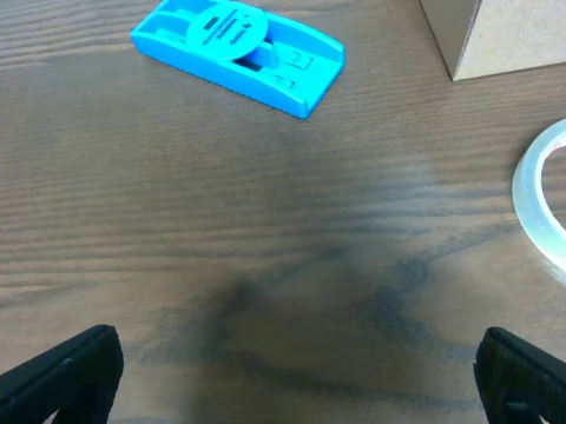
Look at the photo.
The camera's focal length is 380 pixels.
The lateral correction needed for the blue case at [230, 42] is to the left.
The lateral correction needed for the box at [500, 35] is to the right.
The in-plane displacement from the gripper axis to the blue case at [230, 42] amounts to 0.04m left and 0.06m up.
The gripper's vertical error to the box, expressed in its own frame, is 0.07m up.
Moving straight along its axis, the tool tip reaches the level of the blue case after 0.19m.
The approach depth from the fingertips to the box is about 0.16m.
